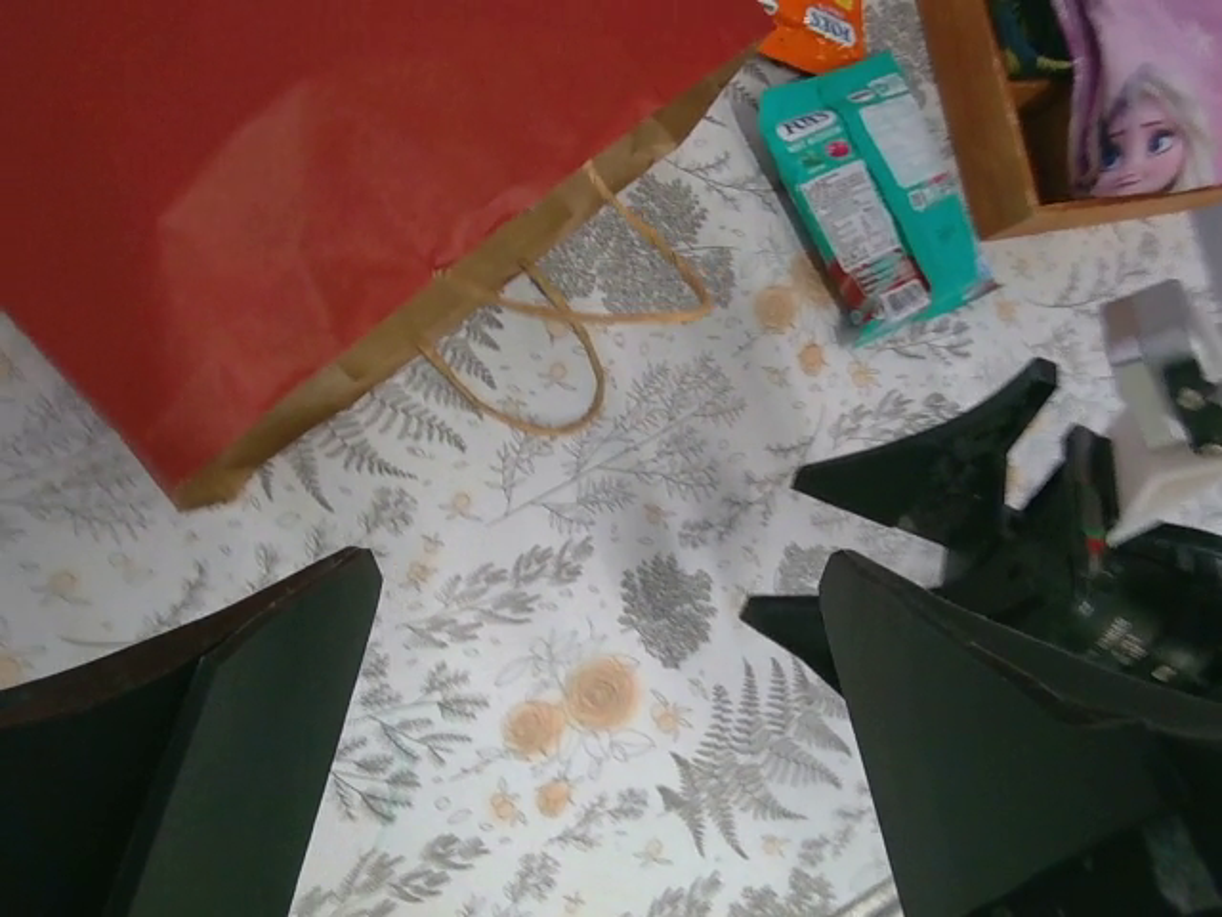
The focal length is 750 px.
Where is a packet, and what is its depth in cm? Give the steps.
Pixel: (867, 180)
Opposite edges: (821, 78), (931, 317)
Apparent span = √((931 - 821)² + (317 - 78)²) = 263 px
Real span ≈ 16.8 cm
Depth = focal length · real span / apparent span = 750 · 16.8 / 263 = 47.9 cm
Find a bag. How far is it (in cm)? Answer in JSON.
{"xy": [260, 195], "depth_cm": 24.5}
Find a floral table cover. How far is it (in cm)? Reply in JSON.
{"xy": [575, 740], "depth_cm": 39.4}
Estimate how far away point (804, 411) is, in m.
0.46
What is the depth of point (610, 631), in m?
0.41
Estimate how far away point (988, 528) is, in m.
0.31
